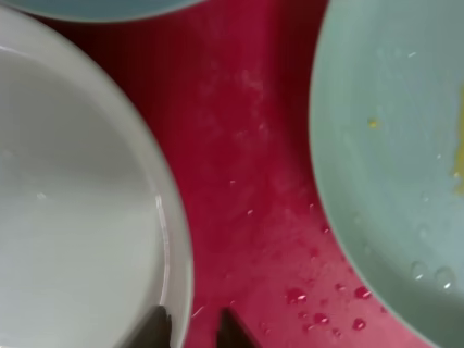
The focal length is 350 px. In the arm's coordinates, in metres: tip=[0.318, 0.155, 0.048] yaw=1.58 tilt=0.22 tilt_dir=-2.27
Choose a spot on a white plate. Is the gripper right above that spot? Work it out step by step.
White plate: at (42, 224)
Where the gripper would land: (211, 243)
Offset right in the image ≈ -0.073 m
Offset up in the image ≈ 0.004 m
Image right, in the arm's axes = (cos(yaw), sin(yaw)) = (cos(1.58), sin(1.58)) = (-0.009, 1.000)
Image up, in the arm's axes = (-sin(yaw), cos(yaw)) = (-1.000, -0.009)
Move = offset right × image right + offset up × image up = -0.073 × (-0.009, 1.000) + 0.004 × (-1.000, -0.009) = (-0.003, -0.073) m
Target = tip + move = (0.318, 0.155) + (-0.003, -0.073) = (0.315, 0.082) m
Distance to move = √((-0.003)² + (-0.073)²) = 0.073 m
Lined up (within 0.02 m)? 0.073 ≥ 0.02, so no
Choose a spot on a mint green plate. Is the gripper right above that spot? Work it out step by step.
Mint green plate: at (443, 248)
Where the gripper would land: (211, 243)
Offset right in the image ≈ 0.082 m
Offset up in the image ≈ 0.008 m
Image right, in the arm's axes = (cos(yaw), sin(yaw)) = (cos(1.58), sin(1.58)) = (-0.009, 1.000)
Image up, in the arm's axes = (-sin(yaw), cos(yaw)) = (-1.000, -0.009)
Move = offset right × image right + offset up × image up = 0.082 × (-0.009, 1.000) + 0.008 × (-1.000, -0.009) = (-0.009, 0.082) m
Target = tip + move = (0.318, 0.155) + (-0.009, 0.082) = (0.309, 0.237) m
Distance to move = √((-0.009)² + 0.082²) = 0.082 m
Lined up (within 0.02 m)? 0.082 ≥ 0.02, so no
